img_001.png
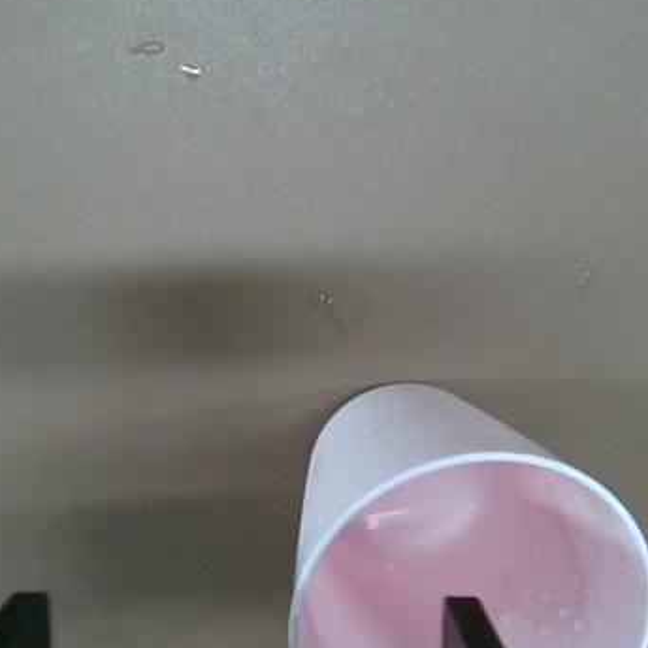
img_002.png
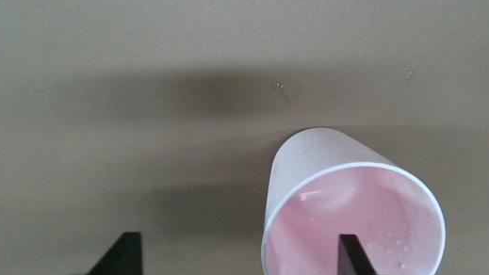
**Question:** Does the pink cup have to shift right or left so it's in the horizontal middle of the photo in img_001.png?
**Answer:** left

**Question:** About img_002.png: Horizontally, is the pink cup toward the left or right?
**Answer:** right

